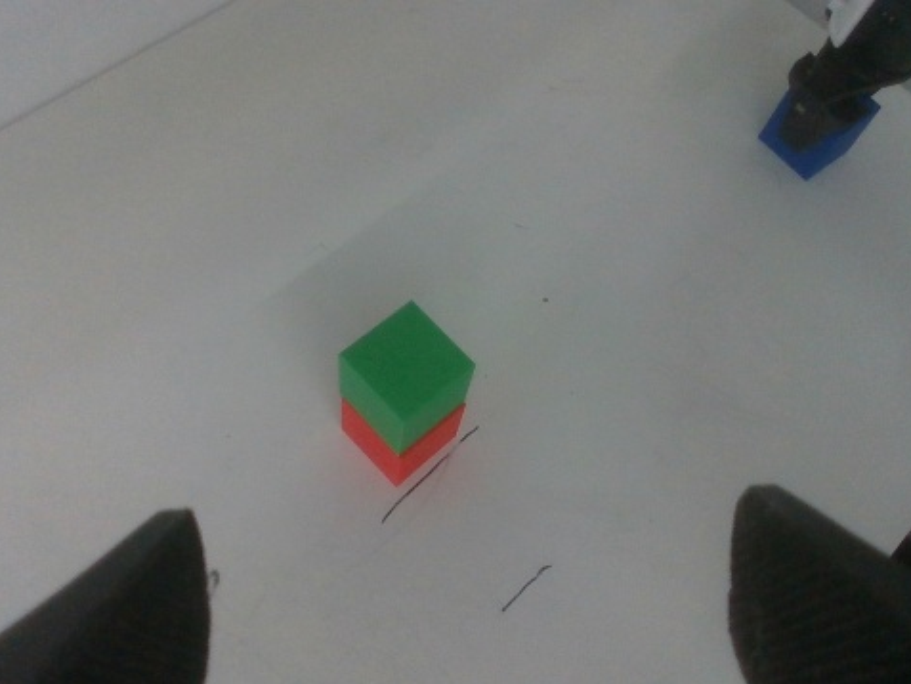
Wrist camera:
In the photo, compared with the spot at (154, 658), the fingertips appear higher.
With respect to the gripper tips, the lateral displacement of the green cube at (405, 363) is 2.3 cm left.
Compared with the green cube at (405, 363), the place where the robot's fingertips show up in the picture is lower.
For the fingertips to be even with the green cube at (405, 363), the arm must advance 28.6 cm.
